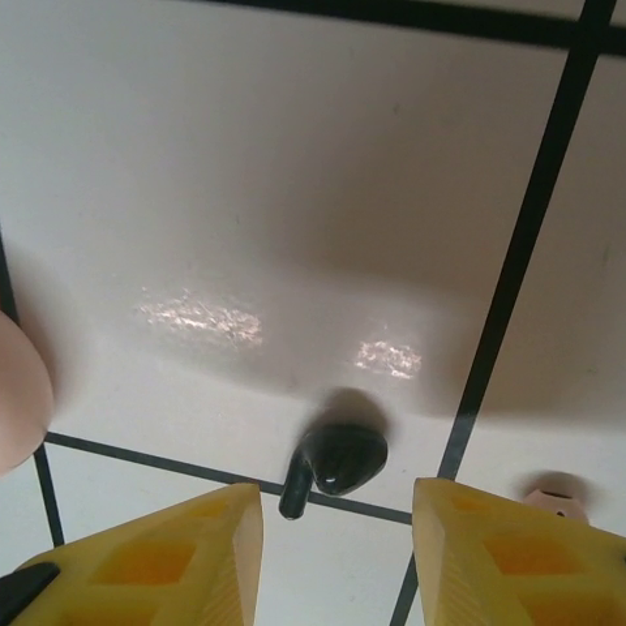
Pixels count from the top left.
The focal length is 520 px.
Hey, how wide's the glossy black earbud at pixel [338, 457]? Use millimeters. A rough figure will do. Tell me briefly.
Approximately 15 millimeters.
